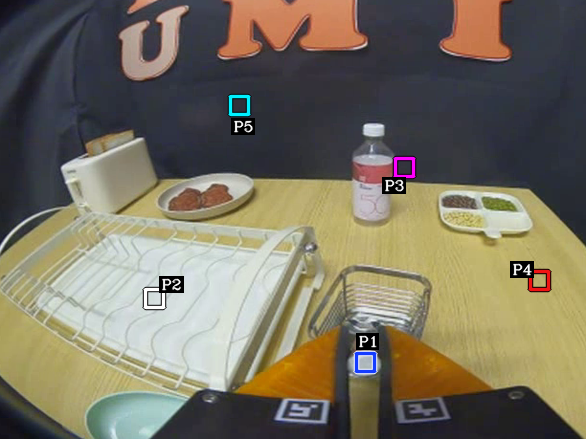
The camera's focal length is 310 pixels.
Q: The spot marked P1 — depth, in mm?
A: The camera's distance to the spot marked P1 comes out to 105 millimetres.
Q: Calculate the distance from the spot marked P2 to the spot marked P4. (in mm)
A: The spot marked P2 and the spot marked P4 sit about 491 millimetres from each other.
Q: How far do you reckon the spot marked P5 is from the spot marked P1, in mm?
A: The estimated distance from the spot marked P1 to the spot marked P5 is 682 millimetres.
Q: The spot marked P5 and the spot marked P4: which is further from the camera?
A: Of the spot marked P5 and the spot marked P4, the more remote from the camera is the spot marked P5.
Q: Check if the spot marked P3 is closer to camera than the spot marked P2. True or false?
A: False.
